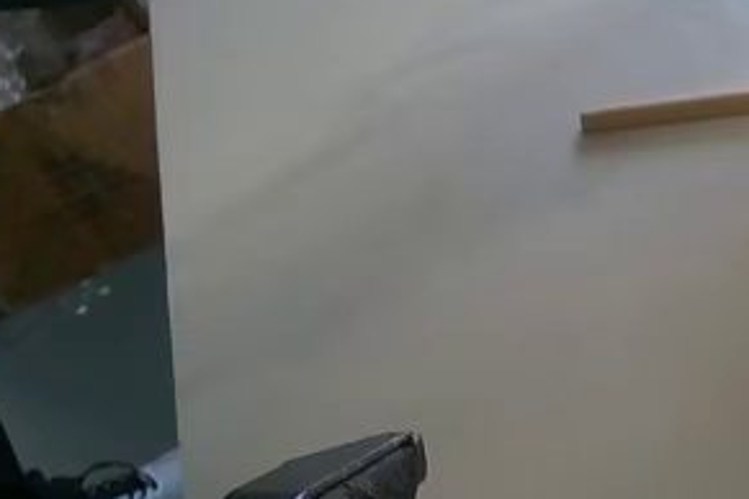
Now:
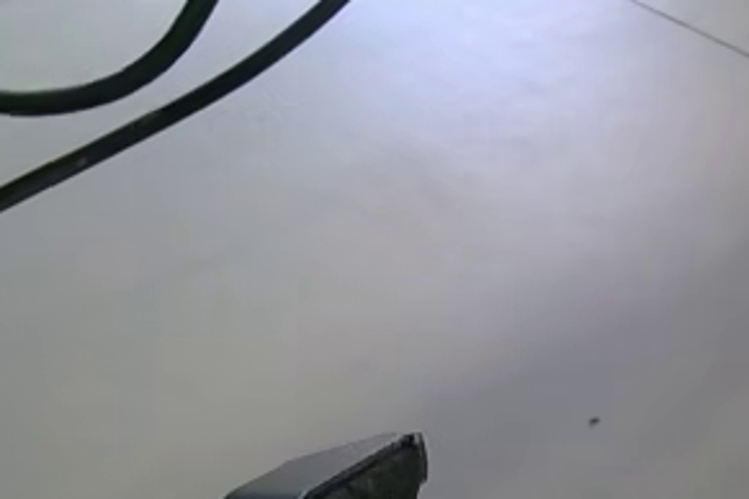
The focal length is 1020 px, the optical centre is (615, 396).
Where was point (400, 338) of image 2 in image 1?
[647, 168]
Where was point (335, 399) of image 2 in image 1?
[567, 218]
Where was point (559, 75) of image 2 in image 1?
out of view
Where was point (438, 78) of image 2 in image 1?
out of view
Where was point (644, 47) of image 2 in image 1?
out of view
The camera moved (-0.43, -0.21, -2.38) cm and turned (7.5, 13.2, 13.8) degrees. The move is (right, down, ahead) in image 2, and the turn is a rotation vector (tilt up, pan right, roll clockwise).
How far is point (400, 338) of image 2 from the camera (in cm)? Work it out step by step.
Match in image 1: (647, 168)
Lens distortion: small
Corrected for the turn = (647, 168) rotated by (-7.5, -13.2, -13.8) degrees = (373, 328)
Shift in x = 373 − 400 = -27 px
Pixels from centre = 373 − 615 = -242 px
Depth = (focal length × move right − pixels from centre × move ahead) / shift = (1020 × (-0.43) − (-242) × (-2.38)) / (-27) = (-438.6 − 575.96) / (-27) = -1014.56 / (-27) = 37.6 cm
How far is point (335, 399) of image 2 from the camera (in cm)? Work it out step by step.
Match in image 1: (567, 218)
Lens distortion: small
Corrected for the turn = (567, 218) rotated by (-7.5, -13.2, -13.8) degrees = (302, 394)
Shift in x = 302 − 335 = -33 px
Pixels from centre = 302 − 615 = -313 px
Depth = (focal length × move right − pixels from centre × move ahead) / shift = (1020 × (-0.43) − (-313) × (-2.38)) / (-33) = (-438.6 − 744.94) / (-33) = -1183.54 / (-33) = 35.9 cm
